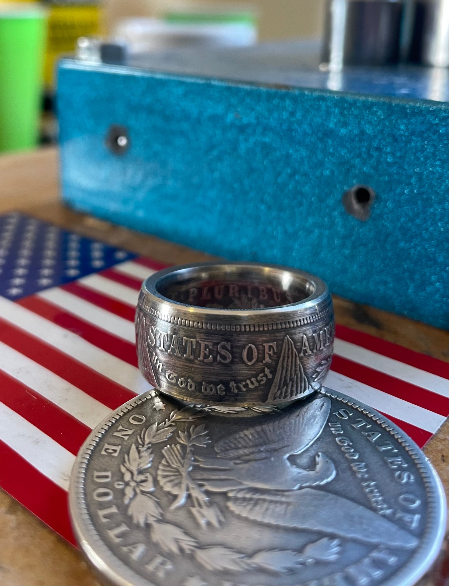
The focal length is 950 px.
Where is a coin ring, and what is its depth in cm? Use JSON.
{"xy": [235, 333], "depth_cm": 11.2}
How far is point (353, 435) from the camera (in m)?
0.116
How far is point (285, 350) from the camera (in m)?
0.114
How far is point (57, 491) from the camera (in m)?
0.112
